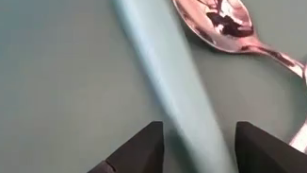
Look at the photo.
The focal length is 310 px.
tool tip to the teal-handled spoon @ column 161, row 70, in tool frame 0.01 m to the left, 0.02 m up, 0.01 m forward.
